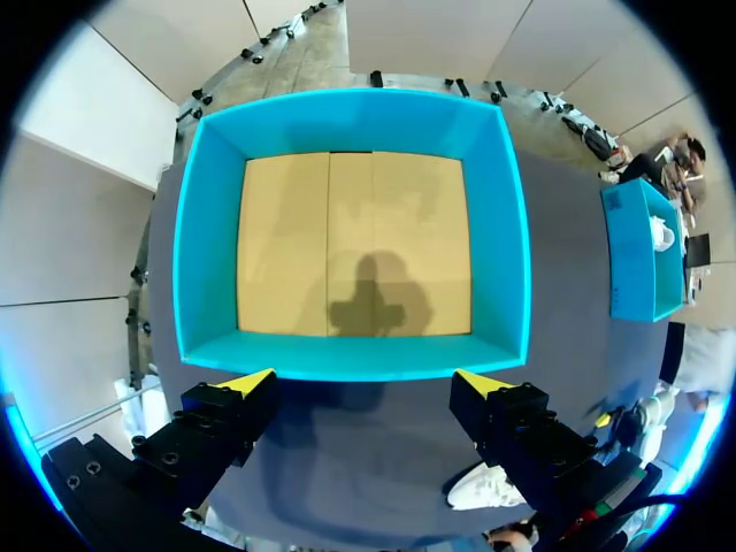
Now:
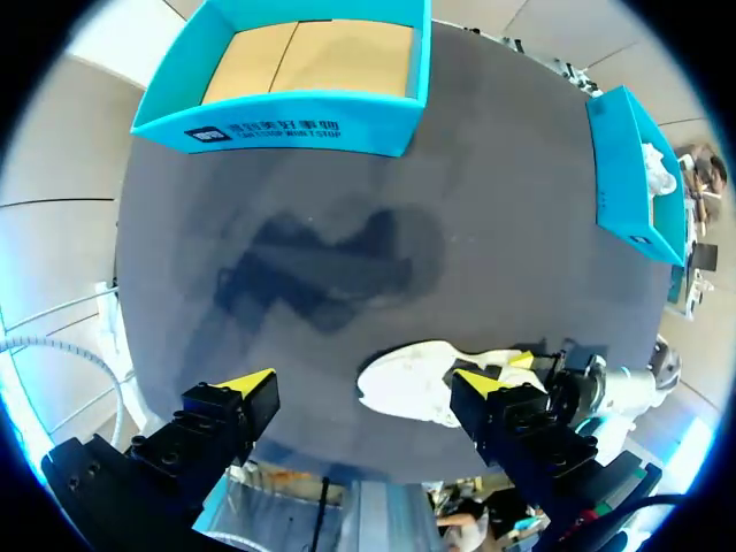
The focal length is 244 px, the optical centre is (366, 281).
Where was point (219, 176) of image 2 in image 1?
hidden
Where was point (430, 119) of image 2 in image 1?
hidden
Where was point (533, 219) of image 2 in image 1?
[566, 345]
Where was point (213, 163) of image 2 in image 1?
hidden
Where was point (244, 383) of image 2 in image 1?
on the gripper
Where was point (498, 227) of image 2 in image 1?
[542, 365]
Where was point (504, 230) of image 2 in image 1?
[546, 366]
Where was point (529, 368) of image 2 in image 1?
hidden
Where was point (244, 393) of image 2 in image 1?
on the gripper
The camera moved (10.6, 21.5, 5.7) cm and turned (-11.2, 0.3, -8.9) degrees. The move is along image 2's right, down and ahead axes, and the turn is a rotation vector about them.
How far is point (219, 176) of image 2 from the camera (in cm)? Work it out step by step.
In image 1: hidden, so can't triangulate
Depth by eye ≈ 30.4 cm
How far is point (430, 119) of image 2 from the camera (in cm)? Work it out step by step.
In image 1: hidden, so can't triangulate
Depth by eye ≈ 28.6 cm
